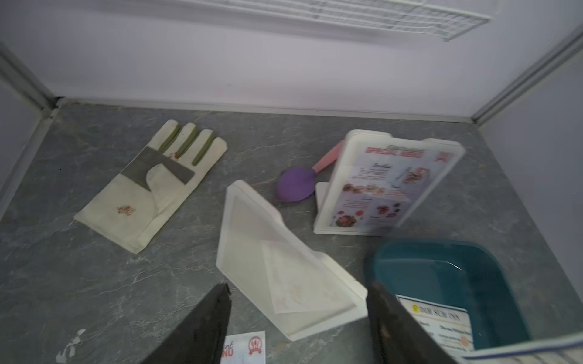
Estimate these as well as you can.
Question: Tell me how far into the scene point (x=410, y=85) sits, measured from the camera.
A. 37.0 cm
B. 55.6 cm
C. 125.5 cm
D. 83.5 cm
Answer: B

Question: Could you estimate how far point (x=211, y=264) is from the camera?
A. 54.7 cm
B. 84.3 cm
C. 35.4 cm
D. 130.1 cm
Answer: C

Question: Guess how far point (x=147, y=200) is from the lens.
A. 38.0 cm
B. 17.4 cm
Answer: A

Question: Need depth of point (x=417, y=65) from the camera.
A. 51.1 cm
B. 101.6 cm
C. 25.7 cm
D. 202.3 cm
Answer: A

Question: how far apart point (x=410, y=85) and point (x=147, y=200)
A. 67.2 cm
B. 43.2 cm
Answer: A

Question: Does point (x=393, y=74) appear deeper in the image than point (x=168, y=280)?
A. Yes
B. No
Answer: A

